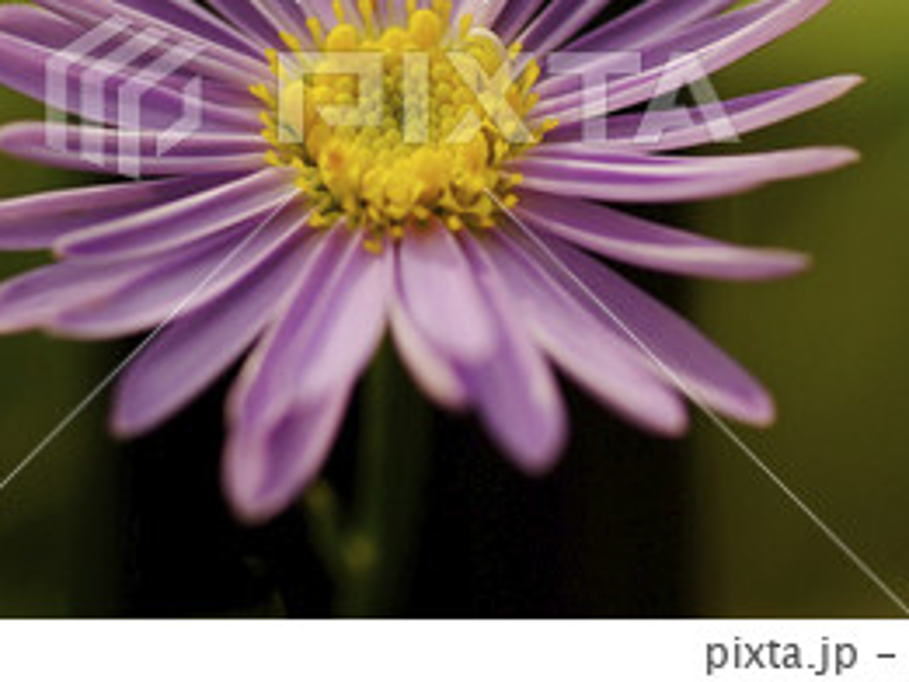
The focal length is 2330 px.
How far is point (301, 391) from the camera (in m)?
0.079
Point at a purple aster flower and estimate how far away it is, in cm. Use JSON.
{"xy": [381, 123], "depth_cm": 9.1}
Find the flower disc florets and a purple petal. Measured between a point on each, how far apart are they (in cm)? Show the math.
Flower disc florets: pixel (402, 116), depth ≈ 9.2 cm
Purple petal: pixel (666, 172), depth ≈ 8.5 cm
Difference in the image plane ≈ 1.0 cm
Depth difference = 9.2 - 8.5 = 0.7 cm
Straight-line distance = √(difference in the image plane² + depth difference²) = √(1.0² + 0.7²) = 1.2 cm
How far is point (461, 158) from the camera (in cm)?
9.0
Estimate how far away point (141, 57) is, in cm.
9.2
